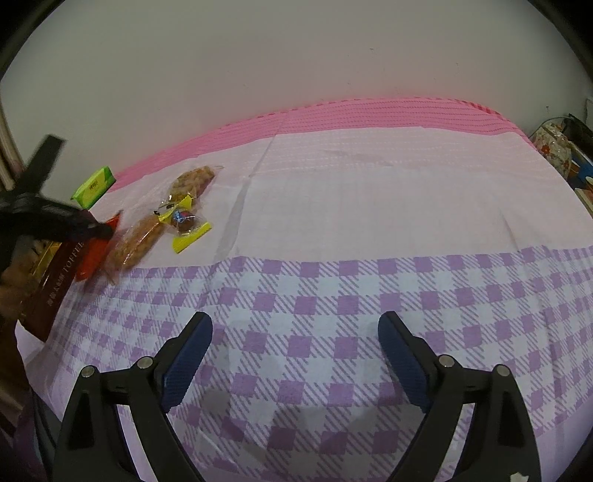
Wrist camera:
How far is the checked cloth at (334,289) from me, looking through this camera?
(a) 13.9 centimetres
(b) 7.0 centimetres
(c) 27.5 centimetres

(a) 13.9 centimetres

Tell me by how much point (460,104) is farther from the camera than point (460,279).
(a) 19.2 centimetres
(b) 12.4 centimetres

(a) 19.2 centimetres

I want to know how far point (190,393) is from the camera.
(a) 6.0 centimetres
(b) 10.7 centimetres

(b) 10.7 centimetres

Less than 30 centimetres between the lens and point (137,105)?
(a) Yes
(b) No

(b) No

How much is the distance from point (460,104) to the checked cloth at (334,289)?
(a) 50.2 centimetres
(b) 84.4 centimetres
(c) 29.8 centimetres

(a) 50.2 centimetres

What is the distance between the camera and point (379,367)?
(a) 3.2 centimetres
(b) 10.2 centimetres
(c) 5.8 centimetres

(b) 10.2 centimetres

